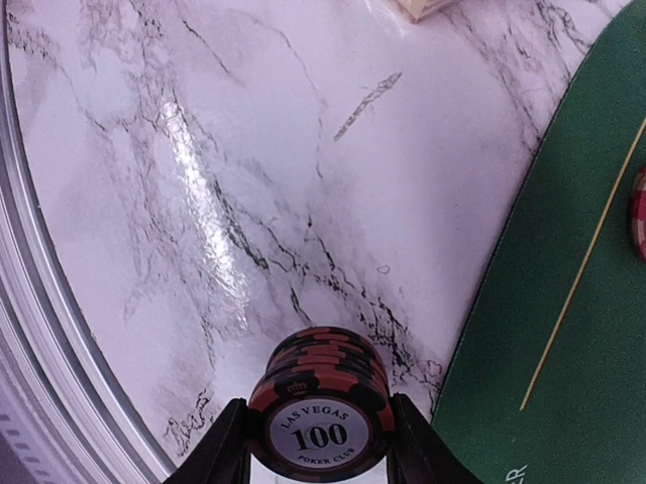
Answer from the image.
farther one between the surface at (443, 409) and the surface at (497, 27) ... surface at (443, 409)
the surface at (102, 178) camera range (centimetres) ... 10.0
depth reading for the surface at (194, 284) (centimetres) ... 10.6
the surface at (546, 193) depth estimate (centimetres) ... 9.5
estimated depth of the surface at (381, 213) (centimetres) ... 10.0
